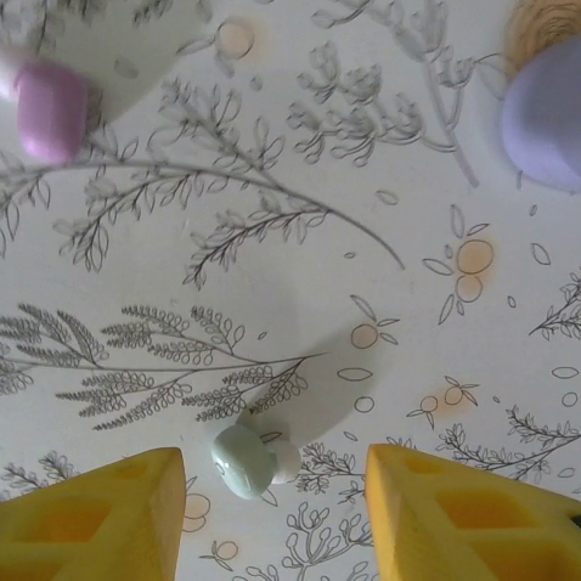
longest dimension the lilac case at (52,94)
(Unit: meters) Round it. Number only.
0.02
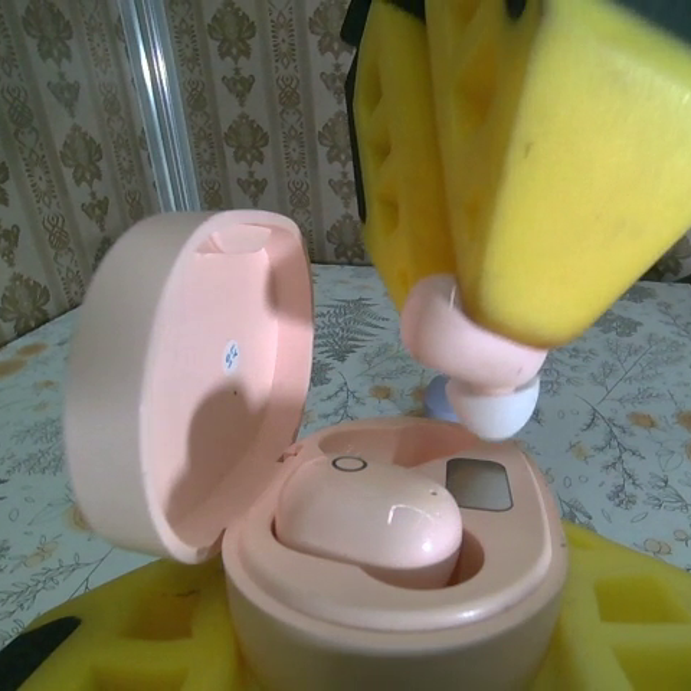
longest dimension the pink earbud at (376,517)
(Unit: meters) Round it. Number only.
0.02
